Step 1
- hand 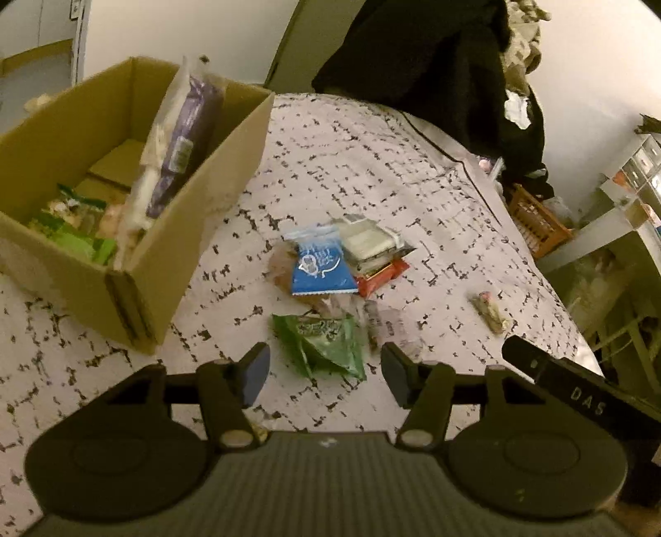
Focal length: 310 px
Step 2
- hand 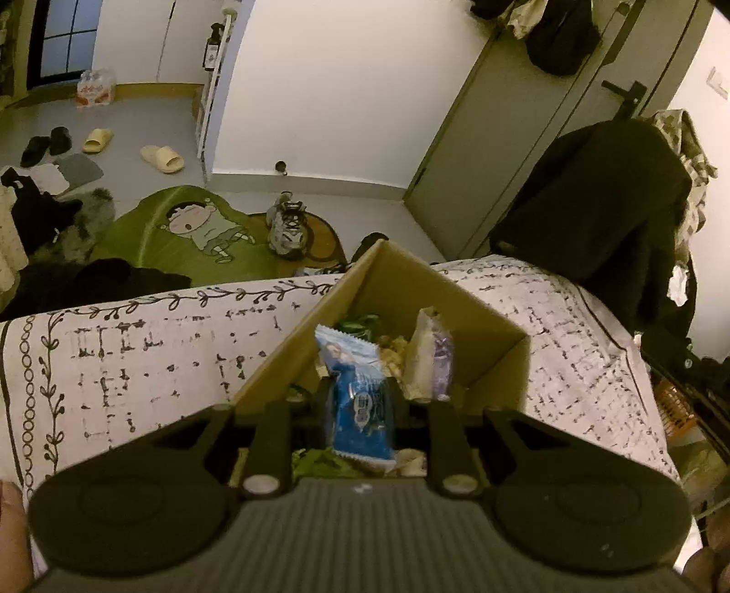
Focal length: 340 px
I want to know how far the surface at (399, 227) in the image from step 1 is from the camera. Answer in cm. Approx. 33.2 cm.
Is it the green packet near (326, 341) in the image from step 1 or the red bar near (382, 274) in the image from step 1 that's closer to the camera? The green packet.
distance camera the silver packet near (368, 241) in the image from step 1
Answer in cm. Approx. 25.5 cm.
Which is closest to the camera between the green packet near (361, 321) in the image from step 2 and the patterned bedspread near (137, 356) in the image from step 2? The patterned bedspread.
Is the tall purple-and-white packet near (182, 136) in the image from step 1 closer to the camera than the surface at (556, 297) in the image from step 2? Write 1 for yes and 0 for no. 1
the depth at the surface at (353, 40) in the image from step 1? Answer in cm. Approx. 45.9 cm.
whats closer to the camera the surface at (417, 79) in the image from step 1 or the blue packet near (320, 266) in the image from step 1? The blue packet near (320, 266) in the image from step 1.
